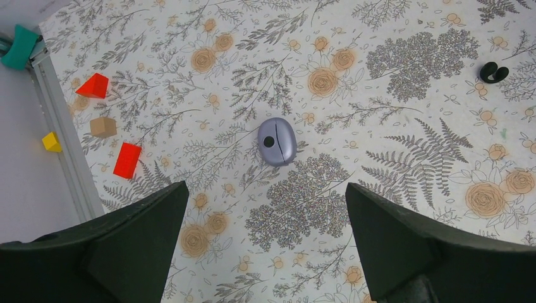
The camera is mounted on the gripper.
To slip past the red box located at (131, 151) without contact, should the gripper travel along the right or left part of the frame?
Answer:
right
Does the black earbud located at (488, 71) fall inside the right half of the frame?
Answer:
yes
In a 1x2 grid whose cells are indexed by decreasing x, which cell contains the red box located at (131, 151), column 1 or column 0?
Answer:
column 1
